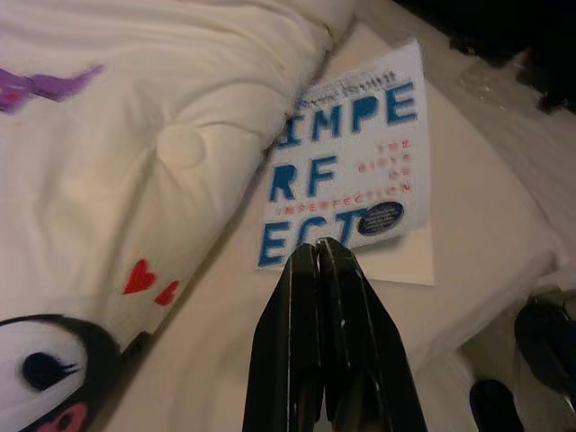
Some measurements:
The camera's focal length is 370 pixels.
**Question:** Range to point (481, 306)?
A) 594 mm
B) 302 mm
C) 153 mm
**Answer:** B)

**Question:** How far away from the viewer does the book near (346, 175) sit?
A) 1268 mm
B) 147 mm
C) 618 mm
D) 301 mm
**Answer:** D)

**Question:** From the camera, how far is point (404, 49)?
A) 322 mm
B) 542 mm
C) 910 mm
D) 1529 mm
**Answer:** A)

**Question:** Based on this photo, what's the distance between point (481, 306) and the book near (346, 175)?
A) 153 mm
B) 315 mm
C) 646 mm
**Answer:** A)

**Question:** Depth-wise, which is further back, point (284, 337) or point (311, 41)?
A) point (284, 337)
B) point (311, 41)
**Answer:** B)

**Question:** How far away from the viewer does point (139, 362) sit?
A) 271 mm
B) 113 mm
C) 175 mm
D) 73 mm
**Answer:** A)

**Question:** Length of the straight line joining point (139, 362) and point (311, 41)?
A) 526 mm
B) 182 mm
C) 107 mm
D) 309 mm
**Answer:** D)

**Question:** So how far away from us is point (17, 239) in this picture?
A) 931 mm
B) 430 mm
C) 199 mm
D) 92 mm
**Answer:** C)

